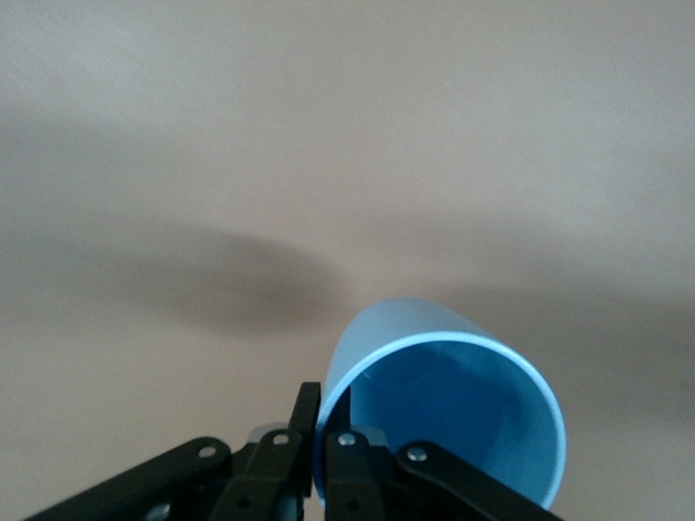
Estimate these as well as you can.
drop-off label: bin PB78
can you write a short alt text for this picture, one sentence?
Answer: a black robot gripper holds a light blue cup over a plain, pale surface.
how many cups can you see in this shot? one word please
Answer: one
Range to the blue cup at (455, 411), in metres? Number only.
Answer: 0.195
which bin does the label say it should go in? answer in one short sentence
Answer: it should go in bin PB78.
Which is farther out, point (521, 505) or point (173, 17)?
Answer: point (173, 17)
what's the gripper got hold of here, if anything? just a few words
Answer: a light blue cup
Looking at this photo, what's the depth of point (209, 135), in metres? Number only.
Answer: 0.288
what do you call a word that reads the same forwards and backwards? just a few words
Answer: a palindrome
